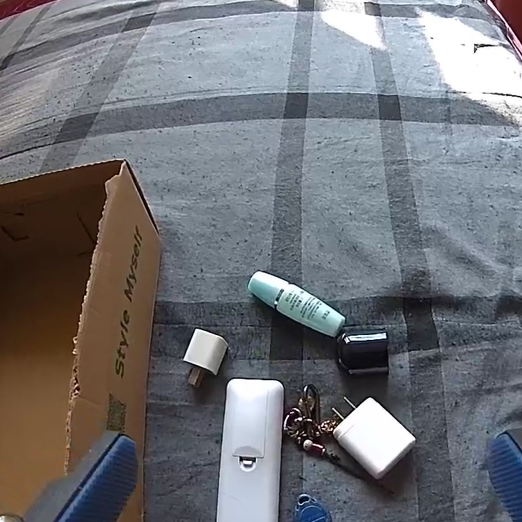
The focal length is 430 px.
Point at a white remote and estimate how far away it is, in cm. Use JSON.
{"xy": [254, 403], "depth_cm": 32.7}
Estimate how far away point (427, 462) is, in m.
0.31
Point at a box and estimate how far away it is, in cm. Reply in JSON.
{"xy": [33, 299], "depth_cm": 37.3}
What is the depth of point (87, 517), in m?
0.08
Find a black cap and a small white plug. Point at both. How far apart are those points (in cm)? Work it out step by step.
Black cap: at (361, 347), depth ≈ 32.6 cm
Small white plug: at (207, 349), depth ≈ 33.4 cm
Difference across the image ≈ 12.2 cm
Depth difference = 33.4 - 32.6 = 0.8 cm
Total distance = √(difference across the image² + depth difference²) = √(12.2² + 0.8²) = 12.2 cm
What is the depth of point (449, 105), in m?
0.50
